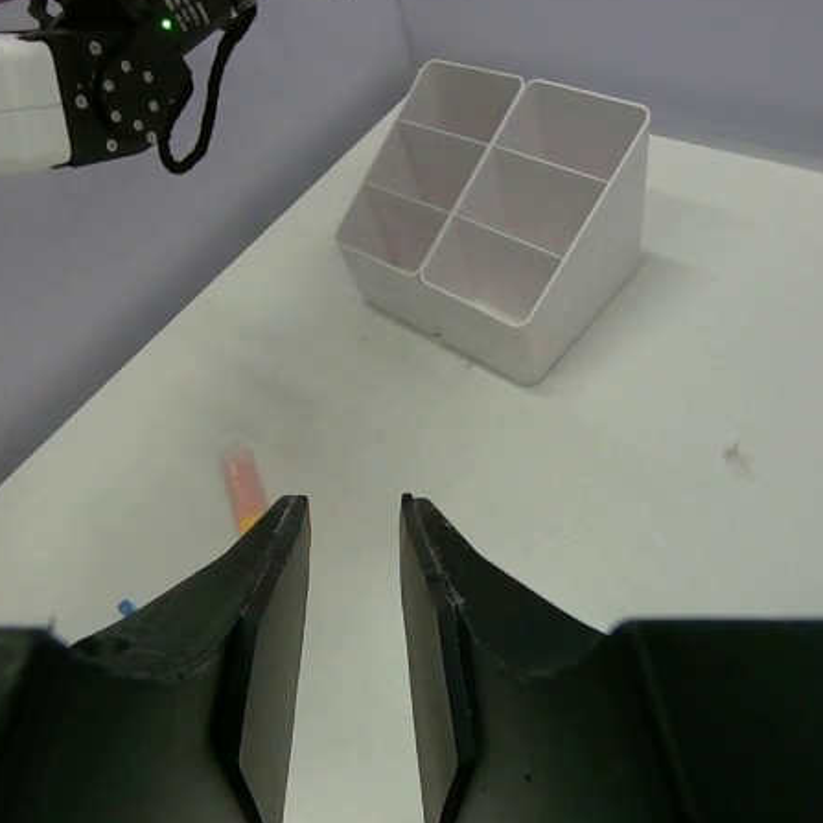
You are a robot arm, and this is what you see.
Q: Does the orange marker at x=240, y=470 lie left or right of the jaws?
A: left
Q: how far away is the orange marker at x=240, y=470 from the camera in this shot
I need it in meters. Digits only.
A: 0.559
